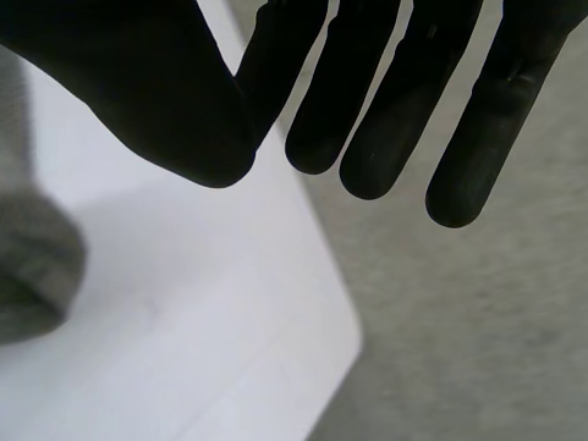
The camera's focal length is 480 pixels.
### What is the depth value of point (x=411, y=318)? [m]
0.772 metres.

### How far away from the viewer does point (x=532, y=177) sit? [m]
0.638 metres.

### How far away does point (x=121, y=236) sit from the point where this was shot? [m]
0.445 metres.

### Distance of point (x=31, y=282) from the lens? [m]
0.363 metres.

